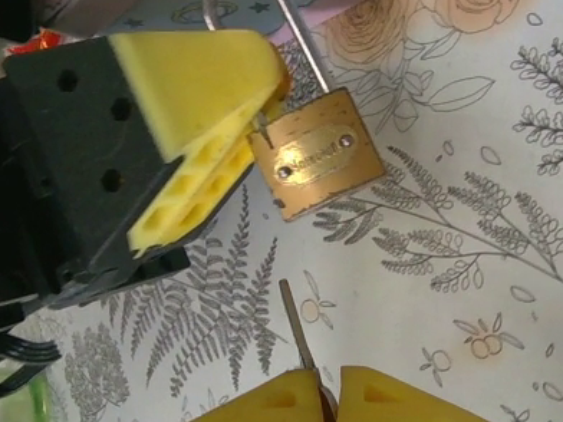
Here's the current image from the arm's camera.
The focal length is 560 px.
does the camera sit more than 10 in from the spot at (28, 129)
No.
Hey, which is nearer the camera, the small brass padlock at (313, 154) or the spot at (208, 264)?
The small brass padlock at (313, 154).
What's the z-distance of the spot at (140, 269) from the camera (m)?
0.186 m.
